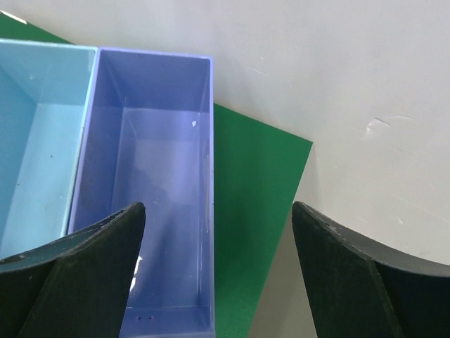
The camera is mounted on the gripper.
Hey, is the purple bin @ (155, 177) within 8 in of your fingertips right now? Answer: yep
